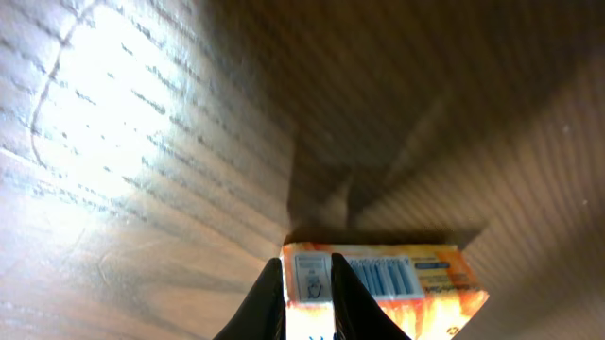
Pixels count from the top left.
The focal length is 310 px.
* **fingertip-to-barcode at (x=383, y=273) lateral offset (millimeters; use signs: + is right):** 30
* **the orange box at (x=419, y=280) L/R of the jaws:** right
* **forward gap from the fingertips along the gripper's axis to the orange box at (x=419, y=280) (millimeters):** 11
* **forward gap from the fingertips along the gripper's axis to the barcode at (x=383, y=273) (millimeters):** 12
